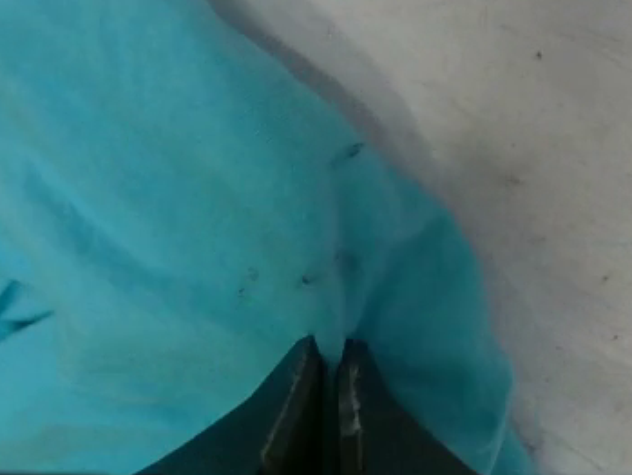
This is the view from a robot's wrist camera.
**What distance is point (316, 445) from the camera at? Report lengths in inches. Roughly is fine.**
4

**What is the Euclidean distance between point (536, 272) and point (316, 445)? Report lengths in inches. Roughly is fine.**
3

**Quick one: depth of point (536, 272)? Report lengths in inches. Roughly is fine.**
6

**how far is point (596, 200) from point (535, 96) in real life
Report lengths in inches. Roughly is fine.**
1

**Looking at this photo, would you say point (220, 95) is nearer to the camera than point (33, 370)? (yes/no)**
yes

